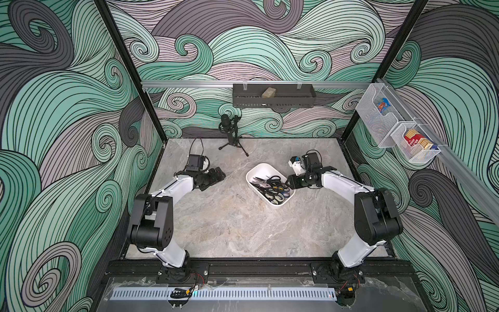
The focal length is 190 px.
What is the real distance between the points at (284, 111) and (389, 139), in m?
0.546
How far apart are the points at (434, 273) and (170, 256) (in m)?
0.922
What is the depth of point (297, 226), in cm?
87.6
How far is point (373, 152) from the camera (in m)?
1.002
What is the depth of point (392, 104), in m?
0.827
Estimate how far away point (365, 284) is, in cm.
72.5
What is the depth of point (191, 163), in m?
0.755
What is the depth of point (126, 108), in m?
0.895
